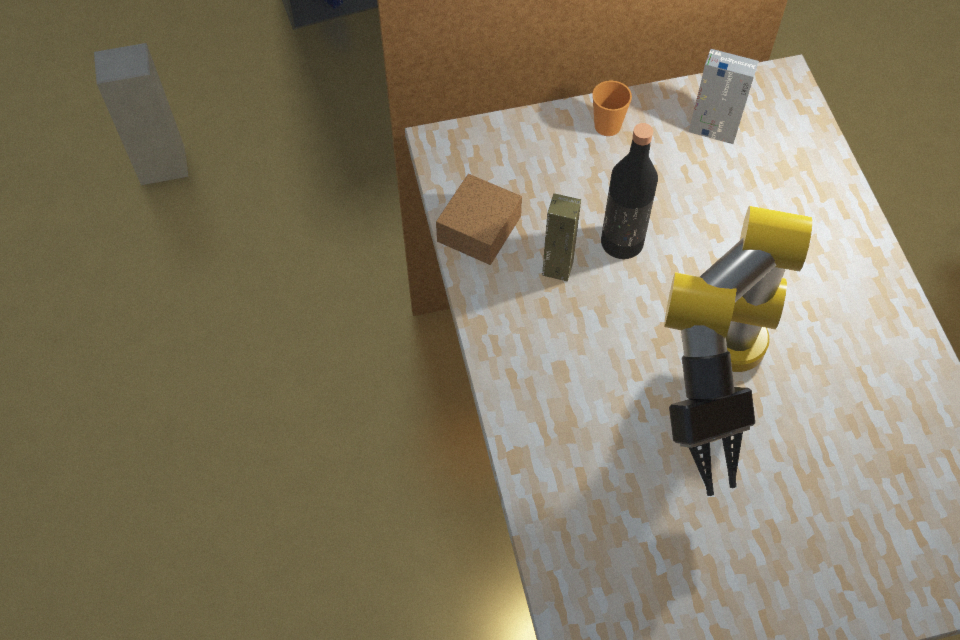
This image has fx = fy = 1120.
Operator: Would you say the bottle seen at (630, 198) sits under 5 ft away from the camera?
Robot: no
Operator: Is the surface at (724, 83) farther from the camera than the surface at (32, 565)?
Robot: no
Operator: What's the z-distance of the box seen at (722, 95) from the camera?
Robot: 6.5 ft
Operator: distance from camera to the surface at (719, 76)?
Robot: 6.4 ft
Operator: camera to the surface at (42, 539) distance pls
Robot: 8.6 ft
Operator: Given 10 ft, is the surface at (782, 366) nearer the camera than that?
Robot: yes
